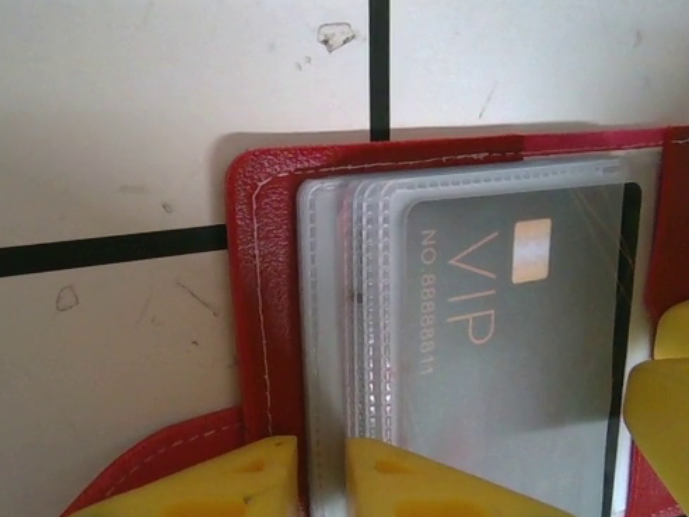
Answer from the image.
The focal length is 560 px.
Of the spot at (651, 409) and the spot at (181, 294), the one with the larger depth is the spot at (651, 409).
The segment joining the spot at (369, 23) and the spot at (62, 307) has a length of 0.064 metres.
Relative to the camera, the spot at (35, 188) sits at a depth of 0.071 metres.
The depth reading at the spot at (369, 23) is 0.090 metres.
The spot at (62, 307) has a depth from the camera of 0.075 metres.
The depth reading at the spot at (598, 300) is 0.115 metres.
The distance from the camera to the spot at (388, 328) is 0.090 metres.
